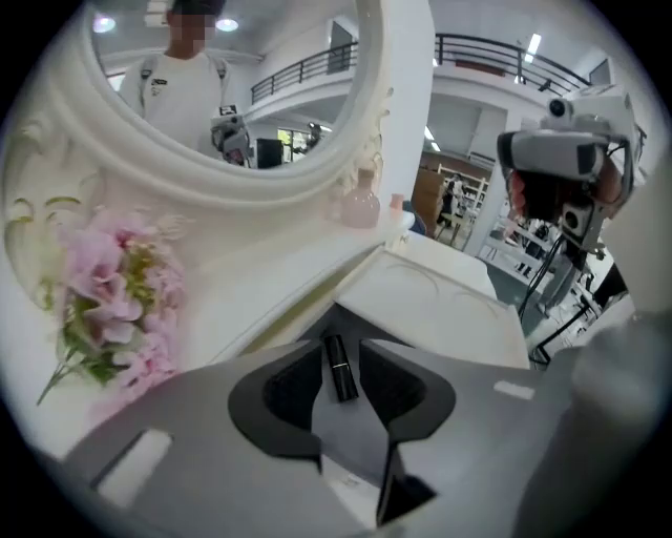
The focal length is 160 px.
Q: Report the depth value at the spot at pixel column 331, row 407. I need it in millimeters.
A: 137 mm
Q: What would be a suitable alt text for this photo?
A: A gripper reaches toward a slim black tube on a white dressing table with a mirror and pink flowers.
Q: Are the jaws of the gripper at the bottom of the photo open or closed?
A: Partly open
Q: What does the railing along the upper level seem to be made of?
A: The railing seems to be made of dark metal.
